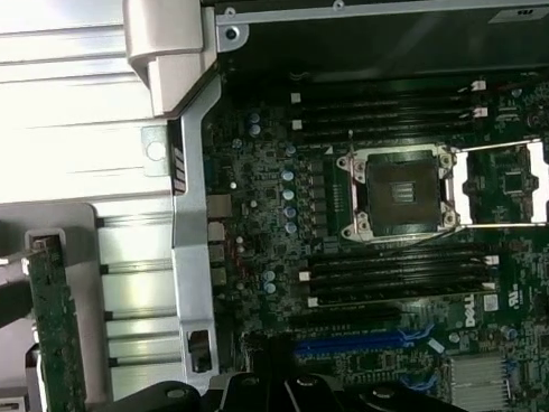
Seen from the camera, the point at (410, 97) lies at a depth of 36.0 cm.
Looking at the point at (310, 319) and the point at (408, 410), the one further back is the point at (310, 319).
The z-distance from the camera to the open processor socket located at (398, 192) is 36.0 cm.
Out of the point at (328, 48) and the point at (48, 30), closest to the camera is the point at (328, 48).
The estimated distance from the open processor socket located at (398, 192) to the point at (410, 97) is 7.5 cm.
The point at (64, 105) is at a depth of 35.7 cm.
